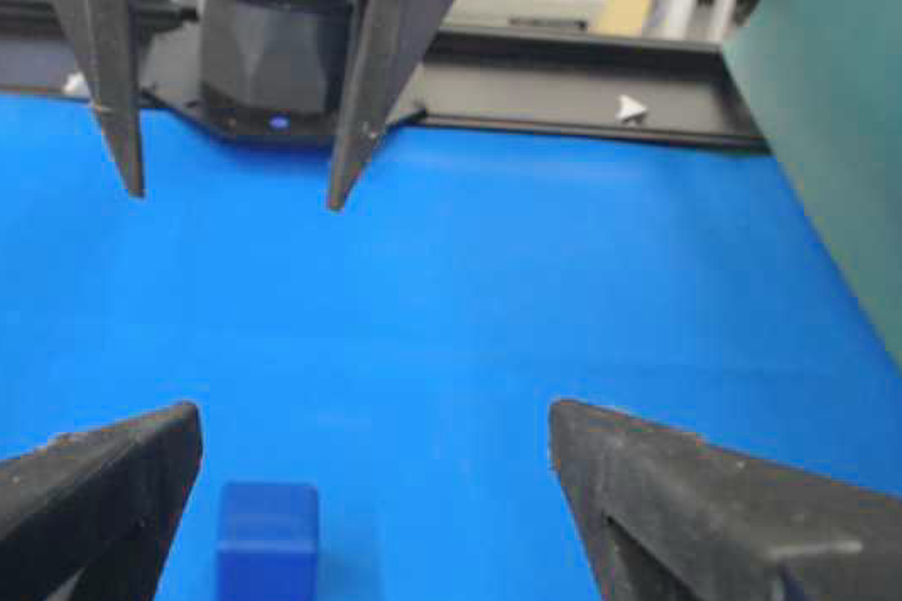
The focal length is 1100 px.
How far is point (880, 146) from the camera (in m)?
0.664
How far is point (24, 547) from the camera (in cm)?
10.2
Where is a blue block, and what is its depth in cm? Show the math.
Position in the image: (269, 524)
Opposite edges: (220, 547), (318, 547)
Size in the image = 318 - 220 = 98 px
Real size ≈ 3.7 cm
Distance from the camera = focal length · real size / size in the image = 1100 · 3.7 / 98 = 41.5 cm
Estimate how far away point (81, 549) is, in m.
0.117
